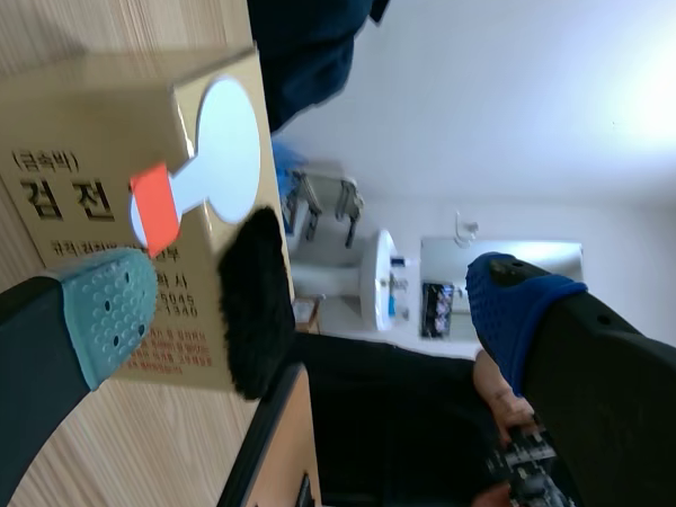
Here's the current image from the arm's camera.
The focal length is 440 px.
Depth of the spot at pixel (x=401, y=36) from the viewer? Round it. about 1.31 m
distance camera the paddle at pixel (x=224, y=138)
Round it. about 0.21 m
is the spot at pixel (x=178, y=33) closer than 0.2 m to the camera no
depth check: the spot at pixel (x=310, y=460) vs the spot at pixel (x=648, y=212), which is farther the spot at pixel (x=648, y=212)
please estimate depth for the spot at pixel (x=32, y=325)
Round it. about 0.08 m
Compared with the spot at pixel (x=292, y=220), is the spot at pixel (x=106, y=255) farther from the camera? no
